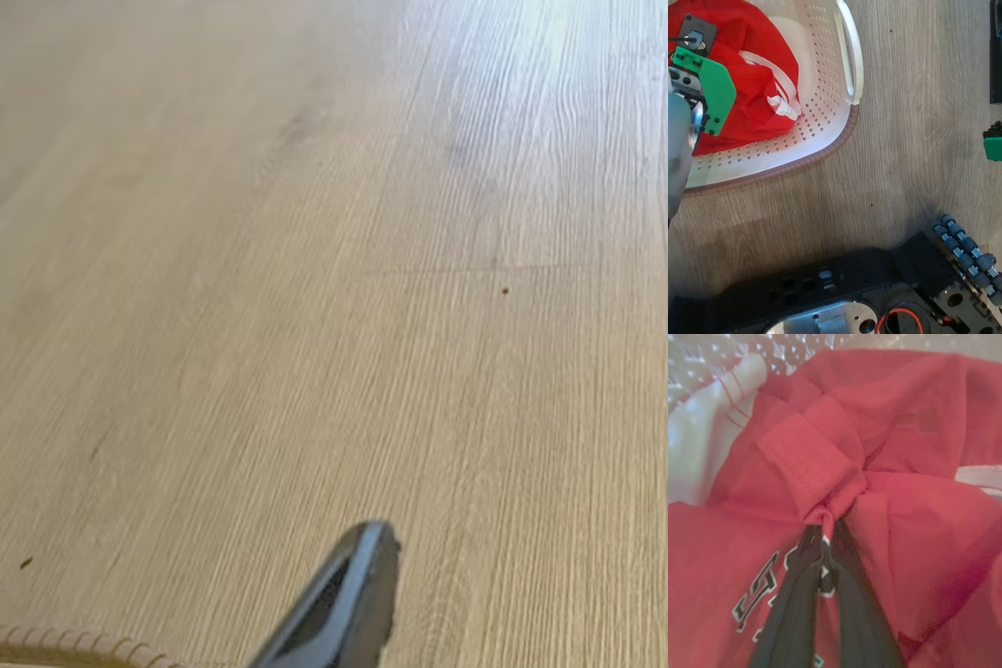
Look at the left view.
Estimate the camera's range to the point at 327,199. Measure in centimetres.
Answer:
about 74.6 cm
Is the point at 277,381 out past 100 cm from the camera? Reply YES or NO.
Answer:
NO
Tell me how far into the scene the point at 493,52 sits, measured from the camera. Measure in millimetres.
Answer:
about 861 mm
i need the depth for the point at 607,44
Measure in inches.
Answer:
about 32.0 in
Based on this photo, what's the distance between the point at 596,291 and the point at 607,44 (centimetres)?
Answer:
about 36.6 cm
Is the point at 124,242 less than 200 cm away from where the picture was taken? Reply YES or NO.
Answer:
YES
